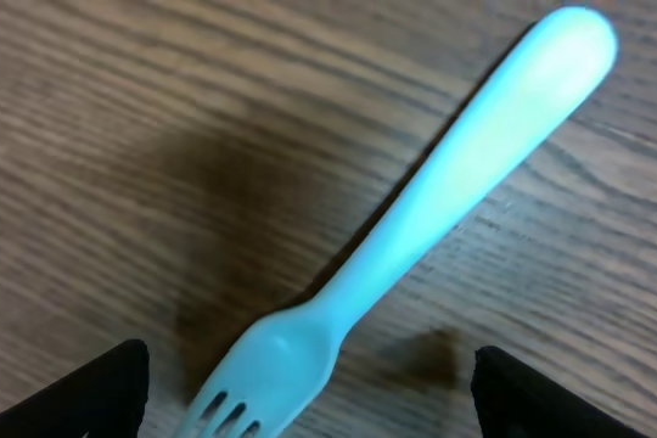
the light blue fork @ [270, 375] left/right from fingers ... Left: 1.0 cm
